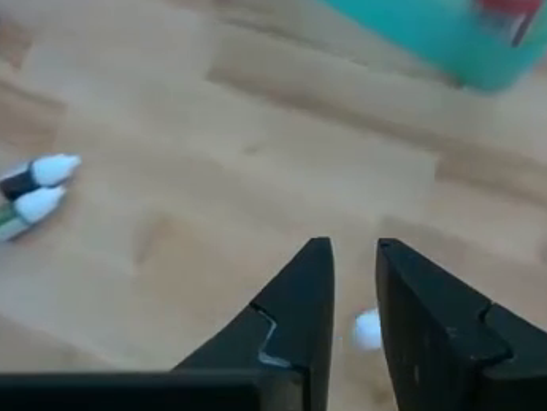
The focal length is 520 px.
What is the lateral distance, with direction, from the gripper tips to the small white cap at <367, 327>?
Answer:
It's 1.4 cm right.
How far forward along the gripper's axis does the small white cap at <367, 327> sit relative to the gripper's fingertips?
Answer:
The small white cap at <367, 327> is 11.3 cm ahead.
